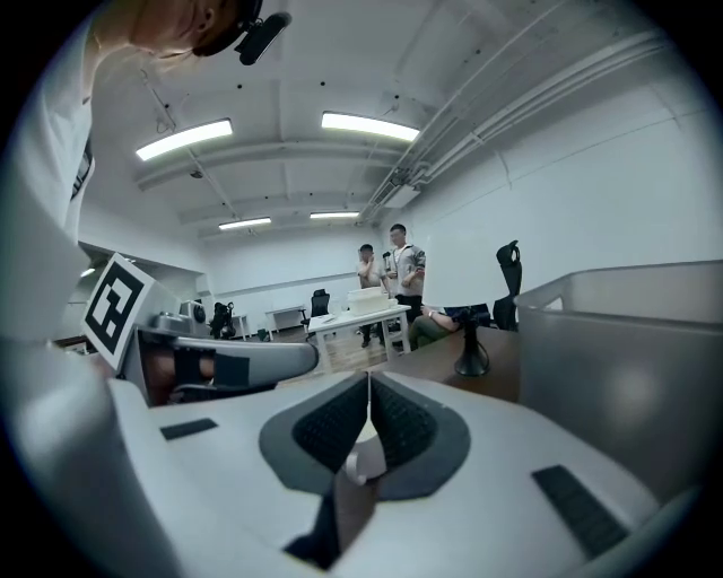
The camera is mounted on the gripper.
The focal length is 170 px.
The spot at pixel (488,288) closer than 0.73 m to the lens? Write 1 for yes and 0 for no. 1
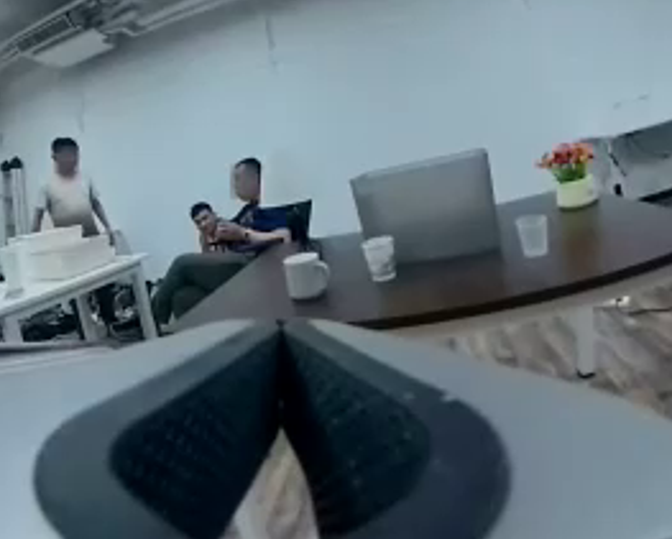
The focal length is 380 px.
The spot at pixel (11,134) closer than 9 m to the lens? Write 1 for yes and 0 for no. 1
